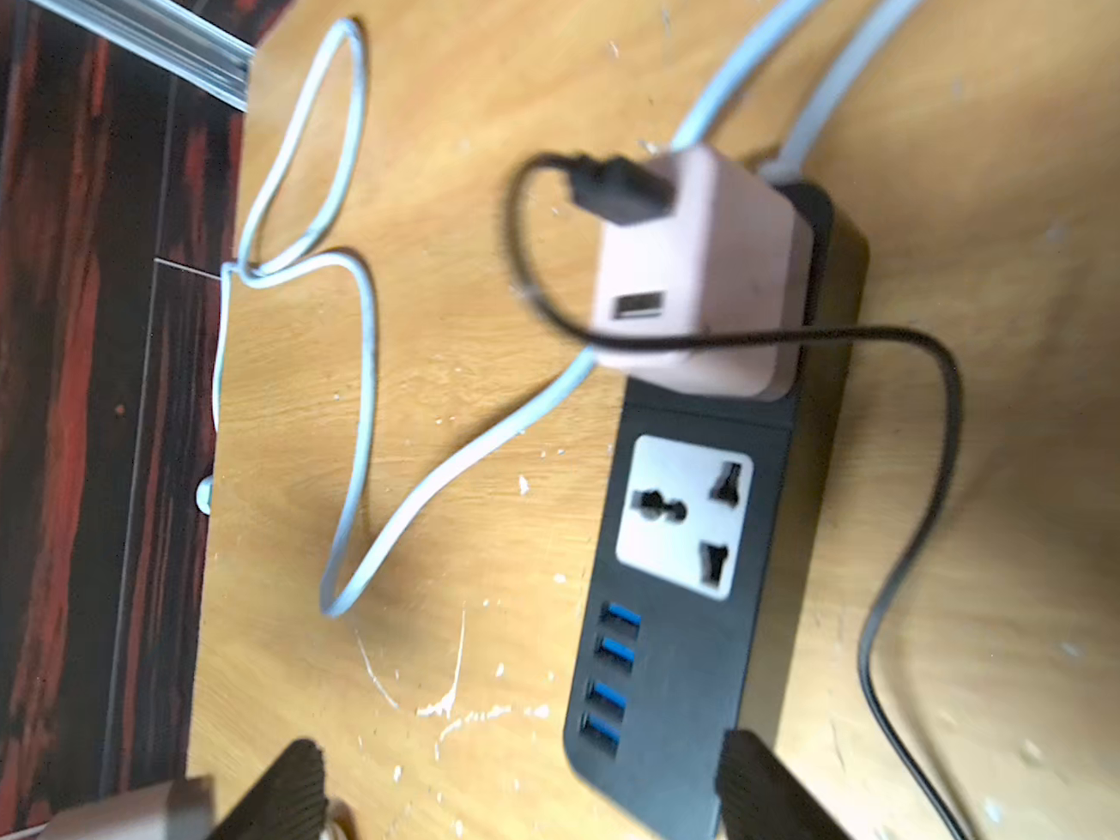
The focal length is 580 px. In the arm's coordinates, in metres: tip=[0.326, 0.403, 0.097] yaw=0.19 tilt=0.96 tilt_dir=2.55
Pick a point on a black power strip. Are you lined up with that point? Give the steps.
Black power strip: at (680, 685)
Going straight down, the gripper lands at: (722, 696)
Error right in the image ≈ -0.011 m
Error up in the image ≈ 0.001 m
Image right, in the arm's axes = (cos(yaw), sin(yaw)) = (cos(0.19), sin(0.19)) = (0.982, 0.189)
Image up, in the arm's axes = (-sin(yaw), cos(yaw)) = (-0.189, 0.982)
Move = error right * image right + error up * image up = -0.011 * (0.982, 0.189) + 0.001 * (-0.189, 0.982) = (-0.011, -0.001) m
Target = tip + move = (0.326, 0.403) + (-0.011, -0.001) = (0.315, 0.402) m
Length of the move = sqrt((-0.011)^2 + (-0.001)^2) = 0.011 m
Lined up (within 0.02 m)? 0.011 < 0.02, so yes
